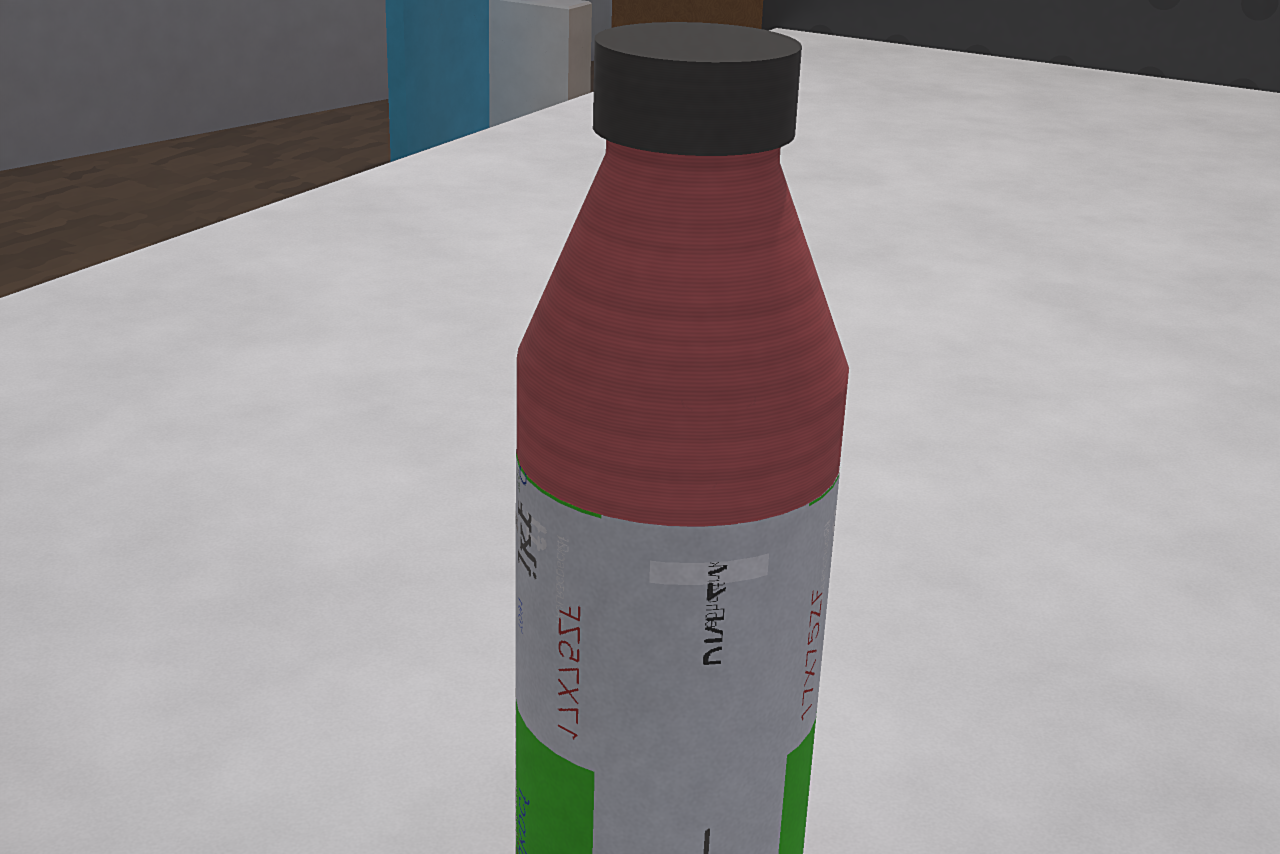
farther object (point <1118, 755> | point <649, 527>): point <1118, 755>
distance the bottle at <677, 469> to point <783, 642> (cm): 3.8
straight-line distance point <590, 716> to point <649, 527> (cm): 3.7
